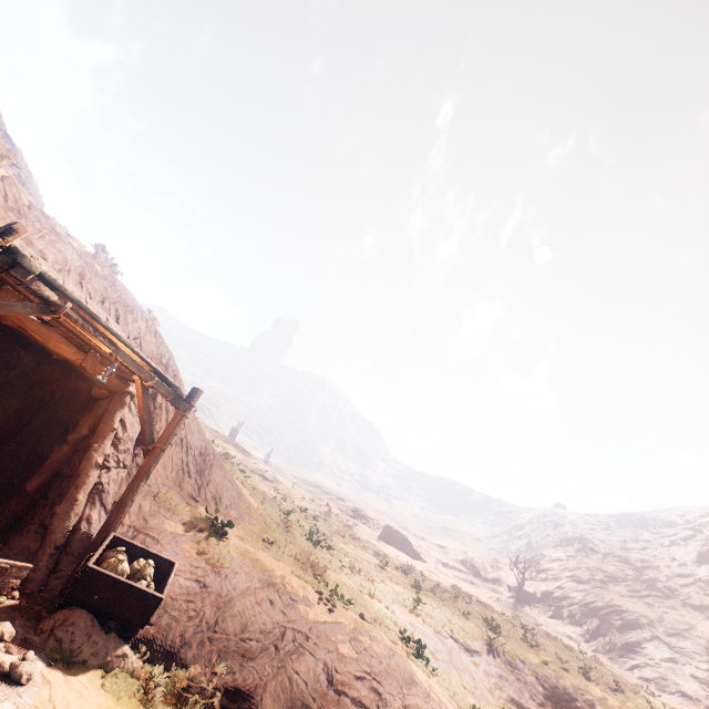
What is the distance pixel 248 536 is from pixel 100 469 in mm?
5501

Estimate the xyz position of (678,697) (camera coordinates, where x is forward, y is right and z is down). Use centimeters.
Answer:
(2873, 2627, 2779)

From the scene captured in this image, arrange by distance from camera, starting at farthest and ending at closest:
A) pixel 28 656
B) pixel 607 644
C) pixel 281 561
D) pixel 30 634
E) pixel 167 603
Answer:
pixel 607 644, pixel 281 561, pixel 167 603, pixel 30 634, pixel 28 656

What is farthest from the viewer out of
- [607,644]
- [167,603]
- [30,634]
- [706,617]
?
[706,617]

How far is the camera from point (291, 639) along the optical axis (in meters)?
7.43

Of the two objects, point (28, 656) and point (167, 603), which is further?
point (167, 603)

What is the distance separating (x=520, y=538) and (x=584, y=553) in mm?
17153

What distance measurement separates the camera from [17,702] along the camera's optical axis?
4535mm

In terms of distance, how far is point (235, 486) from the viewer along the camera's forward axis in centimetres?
1435

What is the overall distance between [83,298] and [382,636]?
11.9m

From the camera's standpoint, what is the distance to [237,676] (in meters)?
6.49

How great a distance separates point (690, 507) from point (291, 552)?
322ft

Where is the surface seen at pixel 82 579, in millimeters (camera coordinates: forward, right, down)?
(6293, -4828, 4002)

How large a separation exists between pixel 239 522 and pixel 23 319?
8.90 meters

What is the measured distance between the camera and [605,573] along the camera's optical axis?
173ft

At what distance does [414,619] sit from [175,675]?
42.9 ft

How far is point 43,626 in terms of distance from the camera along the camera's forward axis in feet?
19.2

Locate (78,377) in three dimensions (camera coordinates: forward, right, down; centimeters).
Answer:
(995, -776, 64)

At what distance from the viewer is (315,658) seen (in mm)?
7266

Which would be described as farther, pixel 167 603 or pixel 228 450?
pixel 228 450

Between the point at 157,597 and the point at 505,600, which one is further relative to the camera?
the point at 505,600

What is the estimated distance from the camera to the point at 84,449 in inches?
352

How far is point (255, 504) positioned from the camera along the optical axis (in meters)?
15.1
